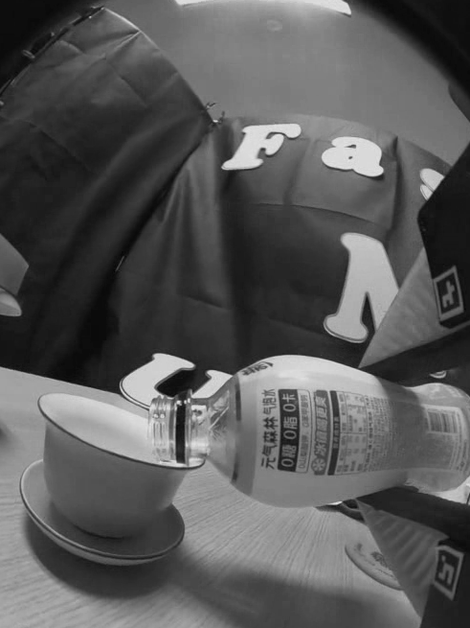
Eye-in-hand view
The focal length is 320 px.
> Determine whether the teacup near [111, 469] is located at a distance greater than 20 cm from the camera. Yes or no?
no
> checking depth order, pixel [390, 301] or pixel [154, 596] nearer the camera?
pixel [154, 596]
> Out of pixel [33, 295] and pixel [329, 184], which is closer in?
pixel [33, 295]
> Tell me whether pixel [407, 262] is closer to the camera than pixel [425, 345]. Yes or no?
no
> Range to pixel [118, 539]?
8.7 cm
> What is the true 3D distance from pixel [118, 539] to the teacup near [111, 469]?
3.4 cm
